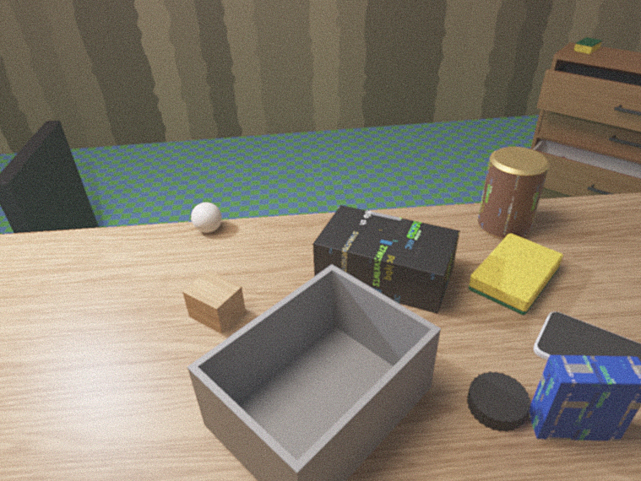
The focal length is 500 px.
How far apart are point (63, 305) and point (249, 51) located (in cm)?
229.1

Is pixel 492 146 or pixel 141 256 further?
pixel 492 146

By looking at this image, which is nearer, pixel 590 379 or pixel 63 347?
pixel 590 379

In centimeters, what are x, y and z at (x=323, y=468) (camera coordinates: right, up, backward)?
(0.2, -17.5, -38.0)

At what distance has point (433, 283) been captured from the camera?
1.831 ft

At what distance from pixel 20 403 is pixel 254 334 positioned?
255mm

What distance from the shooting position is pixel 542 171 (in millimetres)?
629

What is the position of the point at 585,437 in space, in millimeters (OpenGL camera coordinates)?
(240, -178, -449)

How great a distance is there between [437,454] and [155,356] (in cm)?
30.9

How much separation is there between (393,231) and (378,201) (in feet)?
5.68

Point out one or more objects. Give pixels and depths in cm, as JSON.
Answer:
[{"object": "box", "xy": [588, 397], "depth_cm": 41.4}, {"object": "bin", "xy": [315, 381], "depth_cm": 50.9}, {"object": "cap", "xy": [498, 401], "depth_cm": 46.9}, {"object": "block", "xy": [214, 301], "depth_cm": 55.1}]

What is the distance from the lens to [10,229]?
7.300ft

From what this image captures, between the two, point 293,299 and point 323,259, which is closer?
point 293,299

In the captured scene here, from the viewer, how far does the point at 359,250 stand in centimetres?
58.4

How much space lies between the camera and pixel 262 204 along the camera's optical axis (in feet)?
7.64

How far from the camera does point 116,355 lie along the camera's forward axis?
1.794 feet

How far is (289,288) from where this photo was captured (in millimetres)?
626

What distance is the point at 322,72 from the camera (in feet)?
8.99
